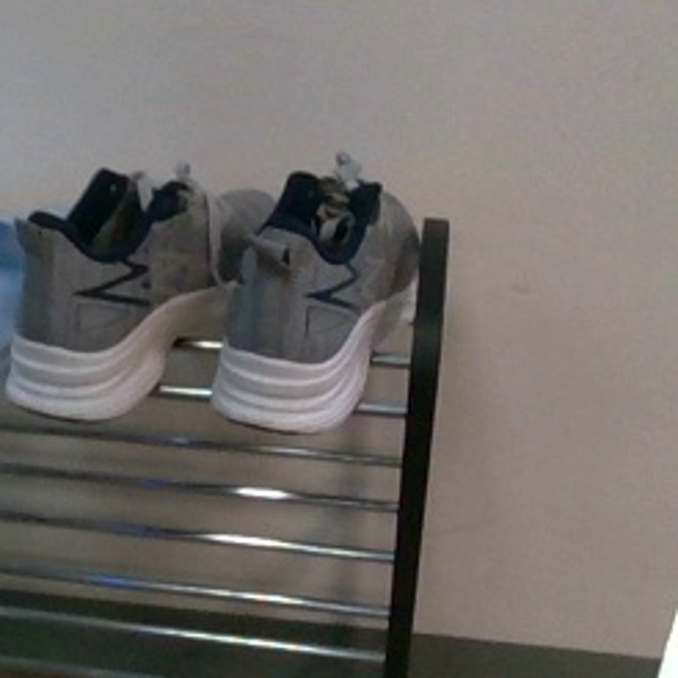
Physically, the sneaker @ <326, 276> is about 145 millimetres in length.
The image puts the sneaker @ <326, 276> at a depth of 590 millimetres.
